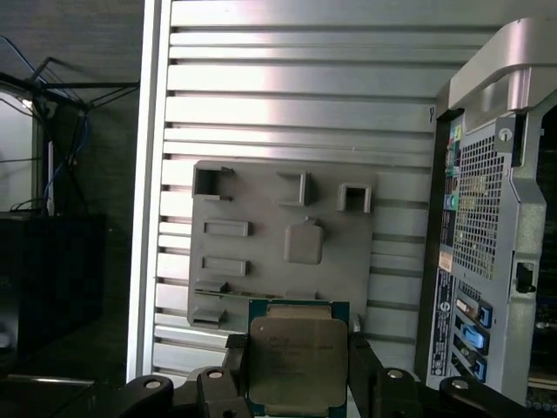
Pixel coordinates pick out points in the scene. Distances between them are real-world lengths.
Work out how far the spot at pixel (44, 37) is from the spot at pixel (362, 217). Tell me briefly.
Around 164.3 centimeters.

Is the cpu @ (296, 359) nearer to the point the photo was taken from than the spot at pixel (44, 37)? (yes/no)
Yes.

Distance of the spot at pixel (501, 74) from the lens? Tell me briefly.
The depth is 23.7 centimeters.

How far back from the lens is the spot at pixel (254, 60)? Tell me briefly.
The depth is 41.9 centimeters.

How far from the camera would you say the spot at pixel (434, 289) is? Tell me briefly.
Approximately 38.0 centimeters.

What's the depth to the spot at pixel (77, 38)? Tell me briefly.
Roughly 139.6 centimeters from the viewpoint.

